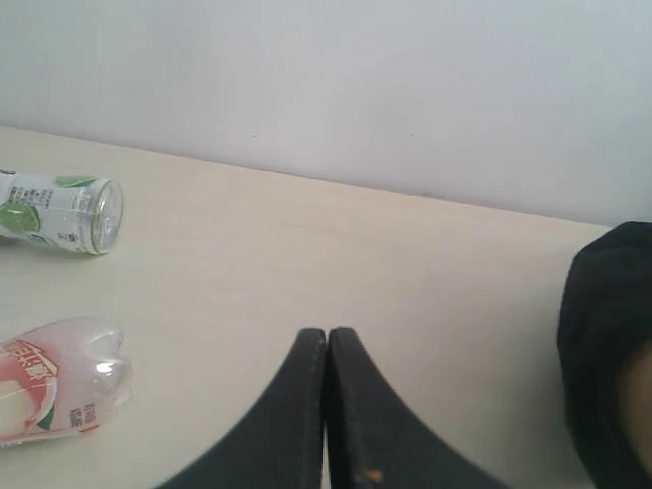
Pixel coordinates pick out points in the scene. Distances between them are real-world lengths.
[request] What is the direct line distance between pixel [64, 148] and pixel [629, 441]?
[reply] 24.6 in.
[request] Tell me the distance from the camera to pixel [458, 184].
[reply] 24.9 in.
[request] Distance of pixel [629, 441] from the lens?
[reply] 9.7 in.
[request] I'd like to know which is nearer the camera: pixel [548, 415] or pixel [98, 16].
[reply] Pixel [548, 415].
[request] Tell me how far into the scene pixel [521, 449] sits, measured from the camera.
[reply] 12.8 in.
